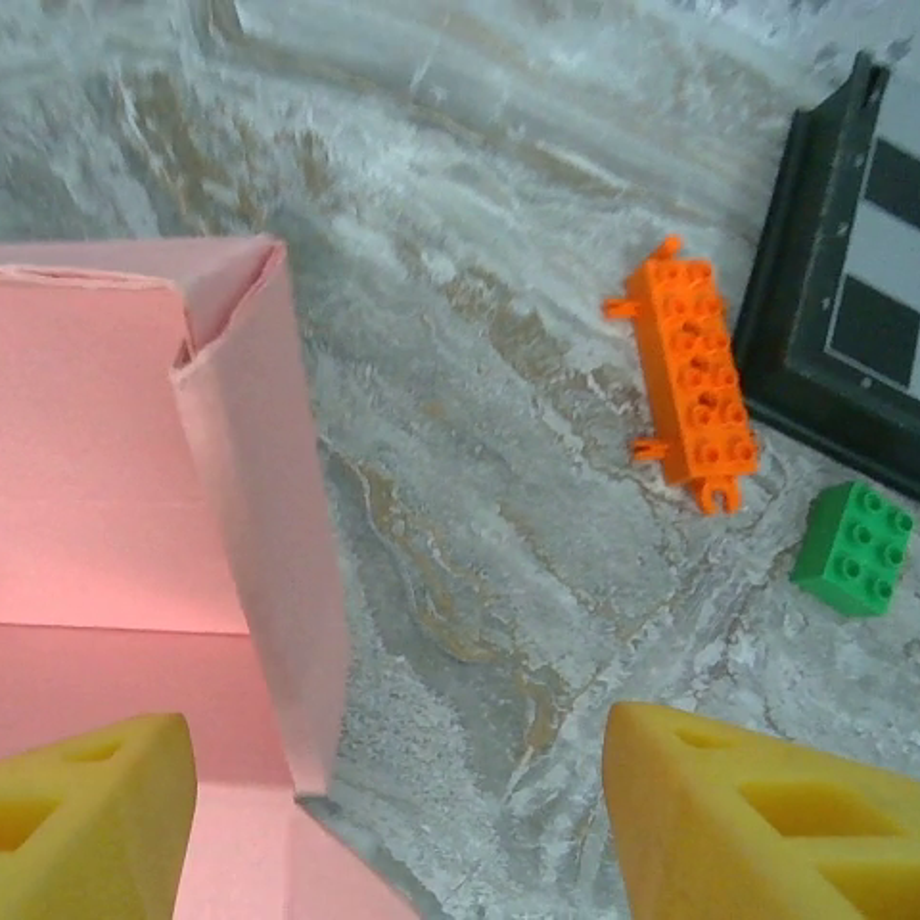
**Question:** The paper box at 54,522 is the target. Does the orange toy brick at 702,441 need to go farther from the camera or closer to it to reach it? Answer with one word.
**Answer:** closer

**Question:** In this wrist-camera shot, is the orange toy brick at 702,441 to the right or the left of the paper box at 54,522?
**Answer:** right

